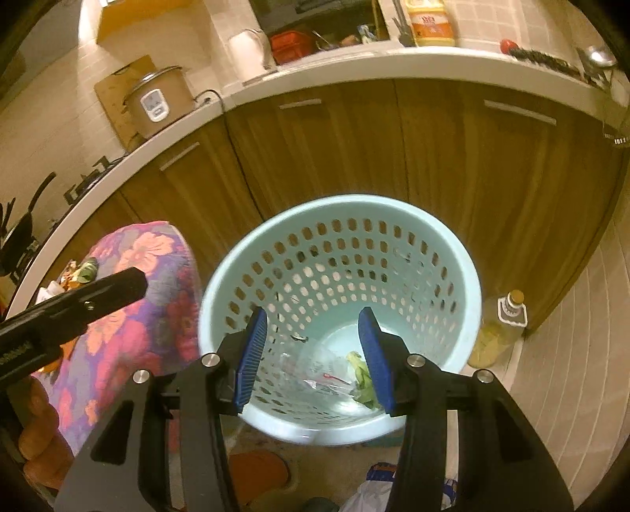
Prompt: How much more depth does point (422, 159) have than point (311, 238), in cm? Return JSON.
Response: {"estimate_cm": 12.6}

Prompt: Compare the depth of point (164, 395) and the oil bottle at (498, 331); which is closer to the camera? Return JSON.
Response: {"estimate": "point (164, 395)"}

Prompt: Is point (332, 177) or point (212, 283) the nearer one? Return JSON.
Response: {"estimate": "point (212, 283)"}

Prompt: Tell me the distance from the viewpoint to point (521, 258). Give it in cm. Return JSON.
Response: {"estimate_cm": 43.5}

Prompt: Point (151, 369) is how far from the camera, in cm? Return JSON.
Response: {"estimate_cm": 16.0}

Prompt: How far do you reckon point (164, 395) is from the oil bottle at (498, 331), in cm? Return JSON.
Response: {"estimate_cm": 74.9}

